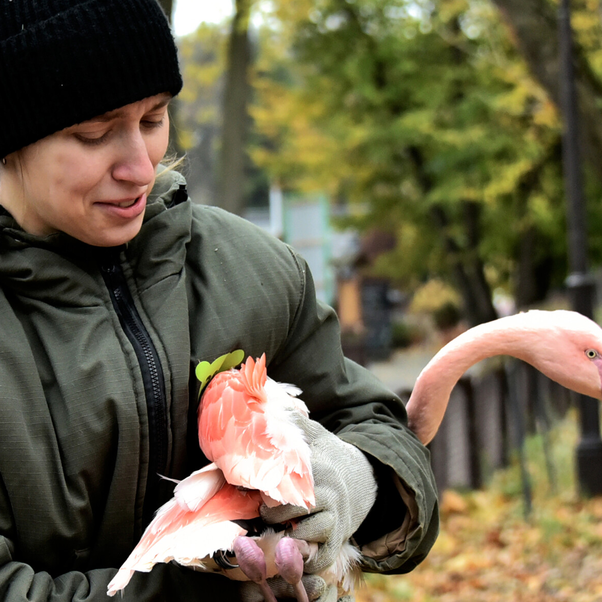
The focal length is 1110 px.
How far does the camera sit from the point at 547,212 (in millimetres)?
19211

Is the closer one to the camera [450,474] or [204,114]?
[450,474]

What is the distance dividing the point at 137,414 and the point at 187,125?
1847cm

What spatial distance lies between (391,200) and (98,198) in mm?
19900

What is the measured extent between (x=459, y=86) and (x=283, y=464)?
18422mm

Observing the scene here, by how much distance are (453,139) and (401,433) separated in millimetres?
16755

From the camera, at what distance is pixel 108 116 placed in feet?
5.70

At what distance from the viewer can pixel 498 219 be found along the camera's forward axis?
20.4 meters

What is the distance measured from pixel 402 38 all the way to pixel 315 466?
1846 centimetres

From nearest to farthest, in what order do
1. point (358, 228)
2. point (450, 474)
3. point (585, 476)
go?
point (585, 476), point (450, 474), point (358, 228)

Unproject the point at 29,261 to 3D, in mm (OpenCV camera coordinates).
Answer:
(-421, -61, 1713)

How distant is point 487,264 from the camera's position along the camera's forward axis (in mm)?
22058

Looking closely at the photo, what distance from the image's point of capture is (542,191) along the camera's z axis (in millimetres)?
19350

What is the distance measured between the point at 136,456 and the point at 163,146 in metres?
0.51

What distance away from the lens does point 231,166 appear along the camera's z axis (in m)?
14.0

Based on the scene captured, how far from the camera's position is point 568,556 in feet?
25.5

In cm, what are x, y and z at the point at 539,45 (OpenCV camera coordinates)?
(201, -215, 964)

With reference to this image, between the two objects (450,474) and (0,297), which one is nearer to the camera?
(0,297)

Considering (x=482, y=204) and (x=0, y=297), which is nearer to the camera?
(x=0, y=297)

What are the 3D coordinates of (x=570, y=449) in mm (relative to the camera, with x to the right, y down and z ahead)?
(2505, 1385, 10438)

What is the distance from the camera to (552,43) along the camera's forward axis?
31.6ft

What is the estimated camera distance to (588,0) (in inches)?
577

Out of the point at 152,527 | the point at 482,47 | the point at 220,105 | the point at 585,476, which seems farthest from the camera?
the point at 482,47
